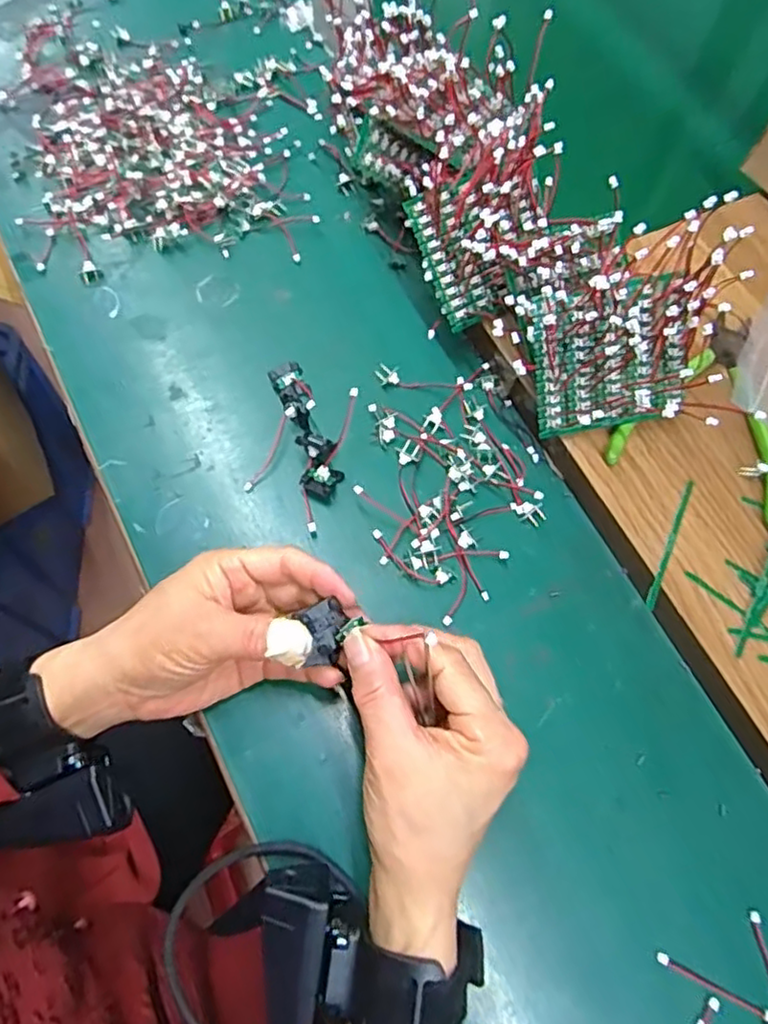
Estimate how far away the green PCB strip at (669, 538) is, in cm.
36.9
